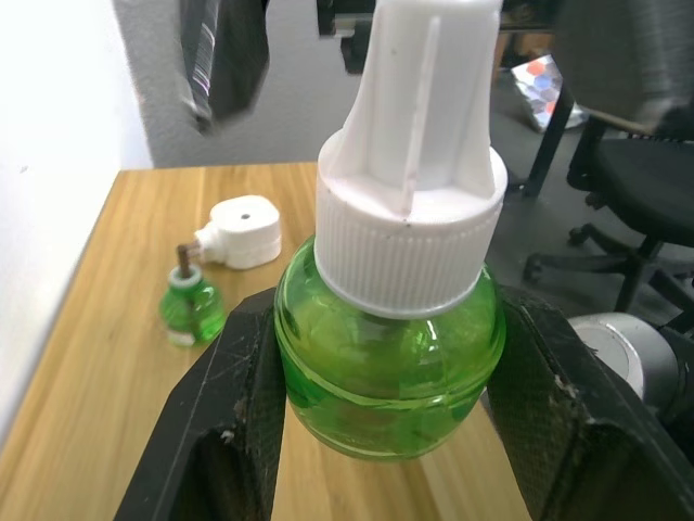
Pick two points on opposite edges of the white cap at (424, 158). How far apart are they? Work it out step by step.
Physical span ≈ 2.6 cm
Edges: (320, 154), (501, 161)
Span in the image = √((501 − 320)² + (161 − 154)²) = 181 px
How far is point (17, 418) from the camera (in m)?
0.251
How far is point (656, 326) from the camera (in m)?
0.313
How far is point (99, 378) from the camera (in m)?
0.275
